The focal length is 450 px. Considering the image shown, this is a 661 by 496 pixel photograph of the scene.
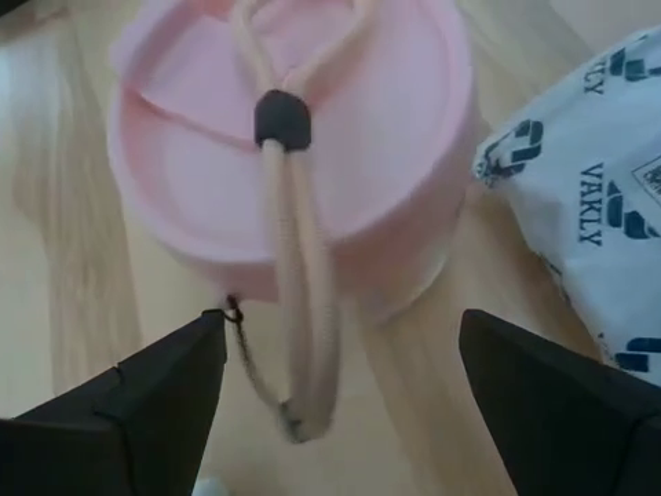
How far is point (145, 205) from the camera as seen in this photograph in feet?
0.327

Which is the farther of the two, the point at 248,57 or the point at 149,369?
the point at 248,57

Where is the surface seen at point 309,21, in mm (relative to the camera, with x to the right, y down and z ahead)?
(-6, -59, 115)

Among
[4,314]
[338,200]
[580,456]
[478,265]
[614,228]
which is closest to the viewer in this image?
[580,456]

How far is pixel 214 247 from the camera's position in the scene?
0.092 meters

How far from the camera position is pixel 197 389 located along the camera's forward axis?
83 mm

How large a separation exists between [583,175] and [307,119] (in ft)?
0.286

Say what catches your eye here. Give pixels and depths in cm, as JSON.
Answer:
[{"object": "pink-lidded jar", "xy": [294, 145], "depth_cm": 9.3}, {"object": "white printed packet", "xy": [631, 207], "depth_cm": 12.5}]

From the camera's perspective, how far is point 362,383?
0.159 meters

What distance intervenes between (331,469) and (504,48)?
185 mm

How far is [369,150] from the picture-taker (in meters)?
0.095

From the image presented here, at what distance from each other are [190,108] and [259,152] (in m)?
0.022

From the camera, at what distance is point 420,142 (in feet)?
0.302

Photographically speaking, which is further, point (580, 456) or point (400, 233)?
point (400, 233)

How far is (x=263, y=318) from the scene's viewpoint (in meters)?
0.176

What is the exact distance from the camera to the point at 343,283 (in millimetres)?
101

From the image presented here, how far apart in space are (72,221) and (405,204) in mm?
197

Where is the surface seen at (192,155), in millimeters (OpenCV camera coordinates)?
(-33, -22, 106)
